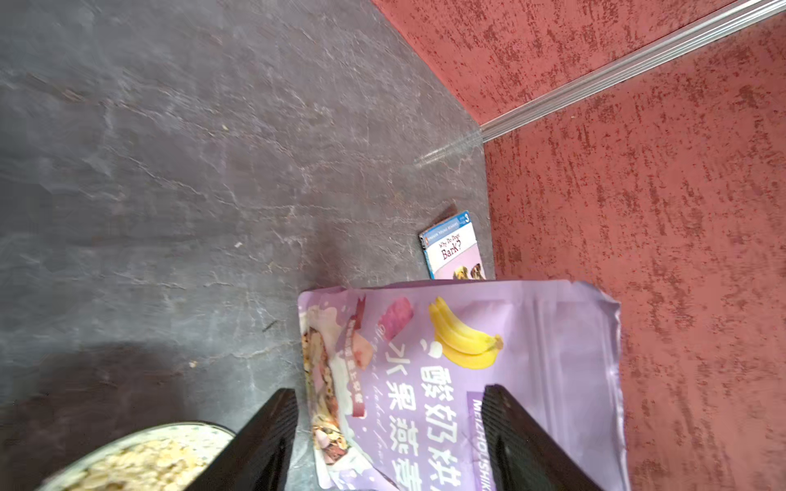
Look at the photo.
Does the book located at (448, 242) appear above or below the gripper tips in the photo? above
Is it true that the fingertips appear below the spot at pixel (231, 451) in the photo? no
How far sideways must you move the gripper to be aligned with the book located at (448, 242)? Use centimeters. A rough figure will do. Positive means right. +10
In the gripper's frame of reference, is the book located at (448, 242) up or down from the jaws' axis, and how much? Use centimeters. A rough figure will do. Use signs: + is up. -13
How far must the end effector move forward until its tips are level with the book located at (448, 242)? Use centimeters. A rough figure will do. 37
